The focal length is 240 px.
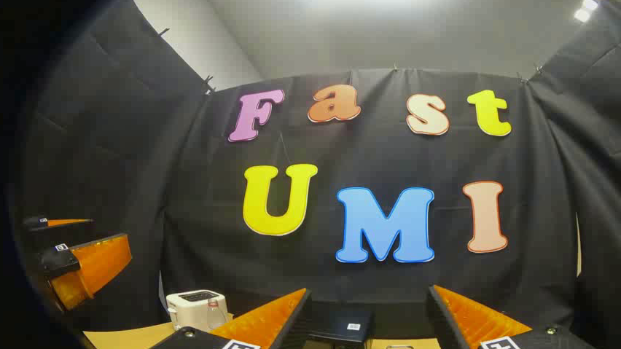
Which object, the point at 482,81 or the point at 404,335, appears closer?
the point at 404,335

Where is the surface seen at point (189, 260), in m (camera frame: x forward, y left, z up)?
(0.904, 0.582, -0.412)

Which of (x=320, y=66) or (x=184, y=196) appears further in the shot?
(x=320, y=66)

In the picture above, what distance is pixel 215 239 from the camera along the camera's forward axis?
0.898 metres

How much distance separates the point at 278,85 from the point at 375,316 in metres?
1.255

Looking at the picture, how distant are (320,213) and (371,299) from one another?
38.0 cm

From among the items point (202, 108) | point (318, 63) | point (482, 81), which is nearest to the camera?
point (482, 81)

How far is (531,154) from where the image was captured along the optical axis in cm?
64.9

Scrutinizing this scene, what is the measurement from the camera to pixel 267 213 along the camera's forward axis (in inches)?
34.11

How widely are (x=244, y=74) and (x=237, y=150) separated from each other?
2.036 metres

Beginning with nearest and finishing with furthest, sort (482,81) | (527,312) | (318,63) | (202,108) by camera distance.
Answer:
(527,312), (482,81), (202,108), (318,63)

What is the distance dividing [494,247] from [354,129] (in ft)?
2.452

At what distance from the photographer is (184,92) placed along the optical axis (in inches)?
45.18

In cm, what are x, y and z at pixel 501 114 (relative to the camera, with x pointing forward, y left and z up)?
(79.1, -85.5, 35.6)

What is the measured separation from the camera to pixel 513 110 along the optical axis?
77.4 cm

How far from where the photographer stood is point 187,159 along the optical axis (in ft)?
3.664

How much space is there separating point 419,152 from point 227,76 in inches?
94.35

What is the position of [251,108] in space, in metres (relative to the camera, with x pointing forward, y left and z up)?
(1.131, 0.315, 0.380)

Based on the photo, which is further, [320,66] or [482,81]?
[320,66]

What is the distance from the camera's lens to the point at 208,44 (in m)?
1.976

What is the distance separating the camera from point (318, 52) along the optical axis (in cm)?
235.9

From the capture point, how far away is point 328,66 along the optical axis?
2.553 metres

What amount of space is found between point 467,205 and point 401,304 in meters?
0.457
